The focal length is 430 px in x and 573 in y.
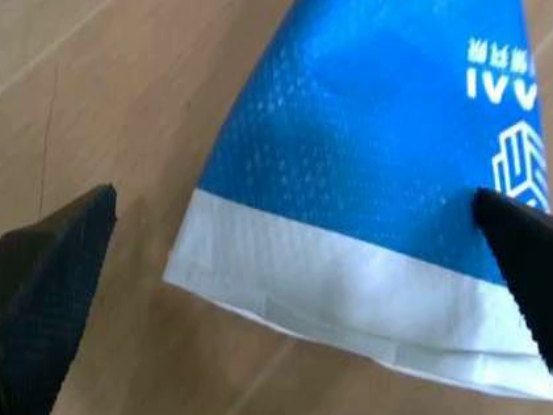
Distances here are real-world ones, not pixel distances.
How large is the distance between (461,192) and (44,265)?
11.0 centimetres

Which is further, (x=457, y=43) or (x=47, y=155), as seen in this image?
(x=47, y=155)

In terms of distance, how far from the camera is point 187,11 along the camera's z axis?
193 millimetres

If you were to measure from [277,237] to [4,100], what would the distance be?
0.138m

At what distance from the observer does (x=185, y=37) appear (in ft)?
0.619

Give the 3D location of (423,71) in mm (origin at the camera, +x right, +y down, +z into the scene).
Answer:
(44, -30, 130)

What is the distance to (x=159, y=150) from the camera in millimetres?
173

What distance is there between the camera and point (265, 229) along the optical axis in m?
0.124

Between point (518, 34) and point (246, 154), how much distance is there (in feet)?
0.299

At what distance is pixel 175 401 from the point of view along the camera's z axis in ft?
0.482

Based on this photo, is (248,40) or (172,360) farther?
(248,40)

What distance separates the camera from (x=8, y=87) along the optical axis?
7.10 inches

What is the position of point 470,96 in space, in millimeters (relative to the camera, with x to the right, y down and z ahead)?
(59, -25, 133)

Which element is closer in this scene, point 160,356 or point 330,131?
point 330,131

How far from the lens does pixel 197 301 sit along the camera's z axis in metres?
0.156

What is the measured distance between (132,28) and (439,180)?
0.464ft

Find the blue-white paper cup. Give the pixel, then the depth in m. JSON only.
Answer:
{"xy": [398, 175], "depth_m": 0.122}

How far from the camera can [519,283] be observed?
0.108 meters
